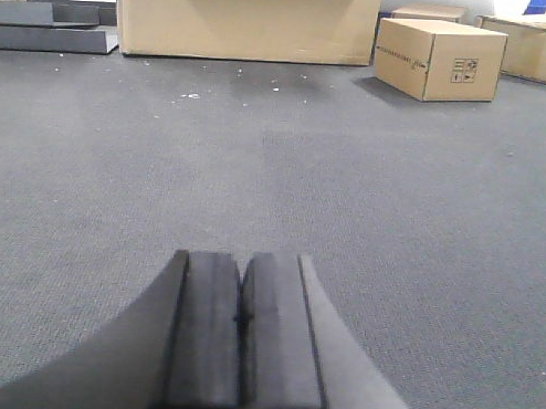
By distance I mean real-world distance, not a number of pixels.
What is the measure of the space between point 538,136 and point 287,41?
42.8 centimetres

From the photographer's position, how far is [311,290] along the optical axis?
108 millimetres

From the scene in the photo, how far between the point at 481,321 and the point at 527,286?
0.061m

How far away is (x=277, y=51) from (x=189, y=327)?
2.907 ft

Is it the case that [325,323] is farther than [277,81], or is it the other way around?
[277,81]

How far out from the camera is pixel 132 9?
0.852 metres

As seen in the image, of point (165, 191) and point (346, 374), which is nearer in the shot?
point (346, 374)

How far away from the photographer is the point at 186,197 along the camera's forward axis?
17.91 inches

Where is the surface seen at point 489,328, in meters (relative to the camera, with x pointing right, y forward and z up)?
(0.126, 0.340, -0.073)

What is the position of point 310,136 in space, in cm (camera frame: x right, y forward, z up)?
(4.1, 61.7, 7.7)

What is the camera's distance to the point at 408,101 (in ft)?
2.562

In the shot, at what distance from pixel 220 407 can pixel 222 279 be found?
0.034m

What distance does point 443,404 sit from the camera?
282 millimetres

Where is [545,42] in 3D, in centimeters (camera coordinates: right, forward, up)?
(44.5, 92.8, 26.7)

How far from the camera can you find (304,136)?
0.616 meters

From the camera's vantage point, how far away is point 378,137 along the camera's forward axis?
2.075 ft

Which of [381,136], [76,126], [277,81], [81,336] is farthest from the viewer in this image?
[277,81]

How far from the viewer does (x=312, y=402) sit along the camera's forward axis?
2.97 inches

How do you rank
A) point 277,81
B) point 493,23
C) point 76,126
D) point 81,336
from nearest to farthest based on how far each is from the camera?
1. point 81,336
2. point 76,126
3. point 277,81
4. point 493,23

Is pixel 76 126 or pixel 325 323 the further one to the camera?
pixel 76 126

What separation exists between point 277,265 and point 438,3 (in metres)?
1.099

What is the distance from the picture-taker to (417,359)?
0.308 meters

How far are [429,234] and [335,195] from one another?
0.287 feet
